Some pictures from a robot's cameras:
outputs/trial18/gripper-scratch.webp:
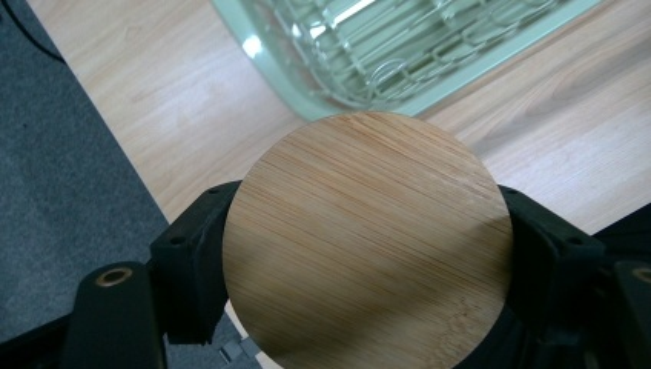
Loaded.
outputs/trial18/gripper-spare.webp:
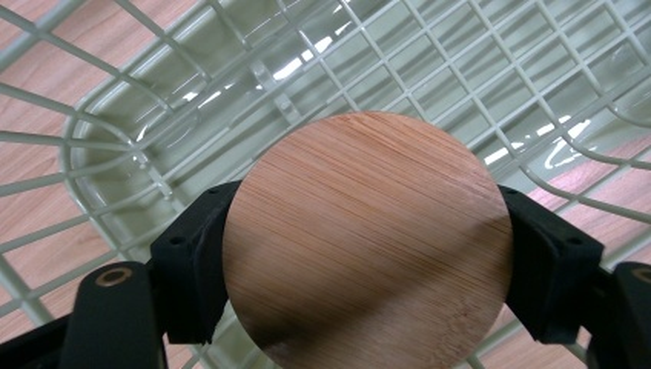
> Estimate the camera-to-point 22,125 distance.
about 23.1 centimetres
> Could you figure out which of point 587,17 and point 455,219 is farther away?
point 587,17
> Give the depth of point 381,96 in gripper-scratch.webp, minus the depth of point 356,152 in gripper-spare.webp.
23.6 centimetres
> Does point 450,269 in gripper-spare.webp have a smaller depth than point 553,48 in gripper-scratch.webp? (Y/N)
Y
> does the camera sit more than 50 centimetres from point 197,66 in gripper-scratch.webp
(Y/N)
N
